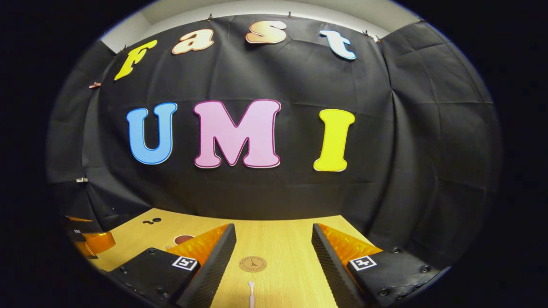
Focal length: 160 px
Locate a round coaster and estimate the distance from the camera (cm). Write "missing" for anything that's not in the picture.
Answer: (253,263), 37.2 cm
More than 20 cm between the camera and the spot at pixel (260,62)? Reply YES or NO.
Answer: YES
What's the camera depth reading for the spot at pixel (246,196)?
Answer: 65.9 cm
